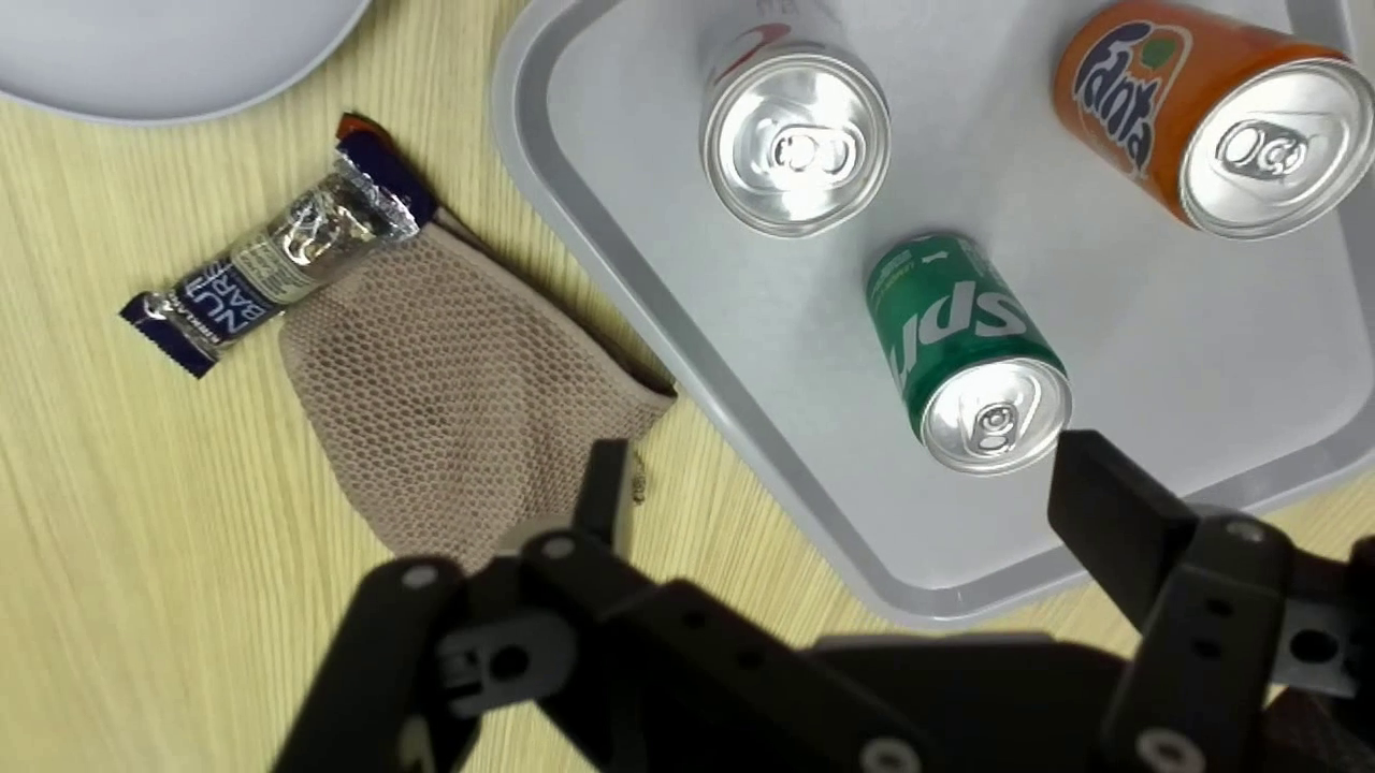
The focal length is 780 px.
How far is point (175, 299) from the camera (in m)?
0.36
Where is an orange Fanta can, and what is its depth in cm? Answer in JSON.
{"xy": [1225, 108], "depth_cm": 22.0}
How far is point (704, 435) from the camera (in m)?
0.42
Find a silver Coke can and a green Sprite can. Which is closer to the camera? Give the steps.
Silver Coke can: pixel (795, 116), depth ≈ 22.0 cm
Green Sprite can: pixel (975, 366), depth ≈ 26.8 cm
Comparison: 22.0 < 26.8
Answer: silver Coke can
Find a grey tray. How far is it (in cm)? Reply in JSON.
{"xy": [1205, 329], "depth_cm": 37.7}
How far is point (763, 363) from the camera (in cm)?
39.1
